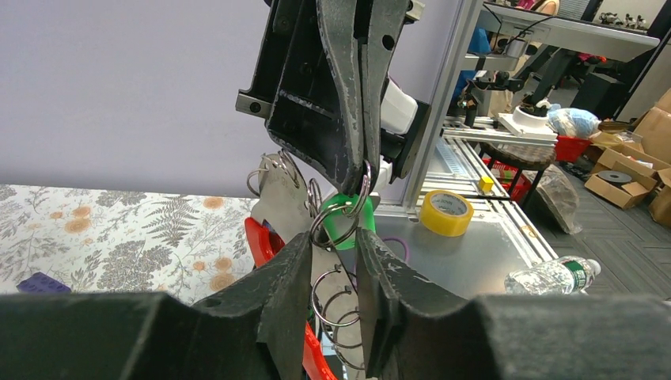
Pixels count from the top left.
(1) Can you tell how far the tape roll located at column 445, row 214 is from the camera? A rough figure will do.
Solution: 697 mm.
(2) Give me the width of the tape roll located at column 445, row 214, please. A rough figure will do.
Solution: 101 mm.
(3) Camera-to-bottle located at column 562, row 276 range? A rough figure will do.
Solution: 577 mm.
